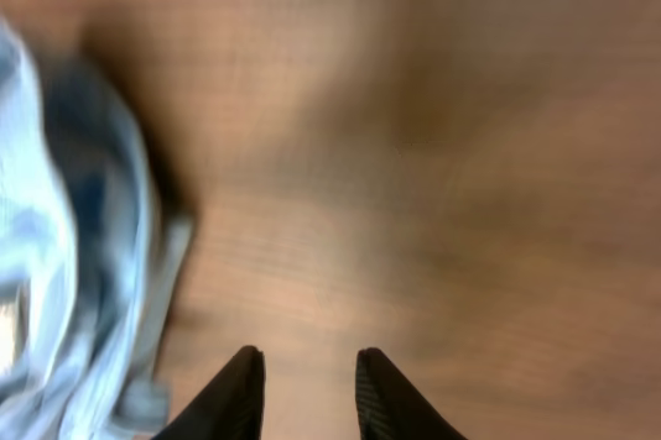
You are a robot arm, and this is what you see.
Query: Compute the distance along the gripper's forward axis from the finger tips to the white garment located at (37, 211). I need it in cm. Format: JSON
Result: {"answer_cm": 5.6}
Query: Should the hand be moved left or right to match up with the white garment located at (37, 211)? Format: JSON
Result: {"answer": "left"}
